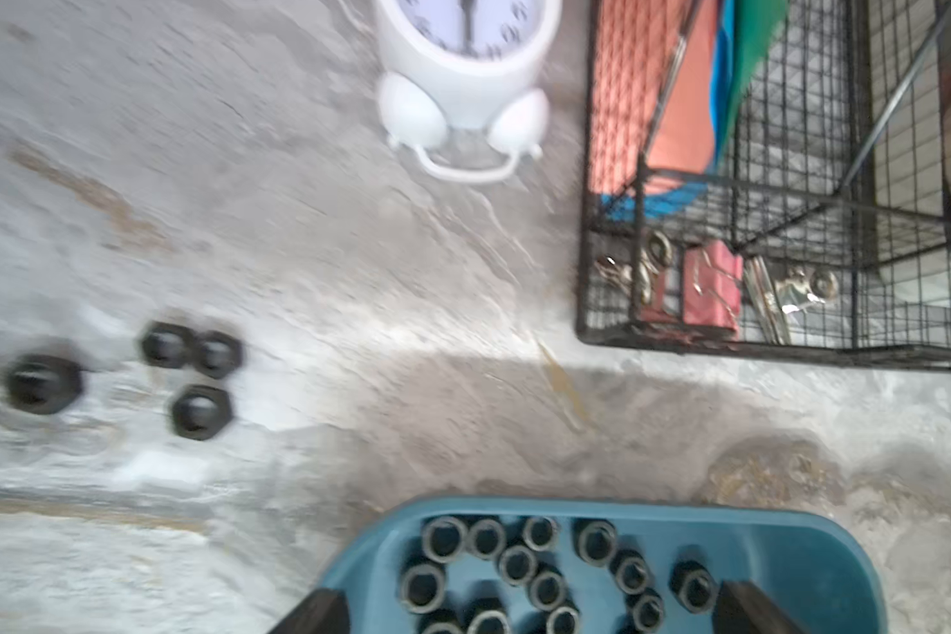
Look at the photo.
Aiming the end effector at the white alarm clock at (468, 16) requires, in the camera image, a move up.
Measured along the approach axis, the fingertips are short of the nut at (167, 340) by 108 millimeters.
The axial distance from the jaws to the white alarm clock is 183 millimeters.
The off-center distance of the white alarm clock from the gripper centerline is 29 millimeters to the left.
With respect to the gripper tips, the lateral displacement of the nut at (167, 340) is 158 millimeters to the left.
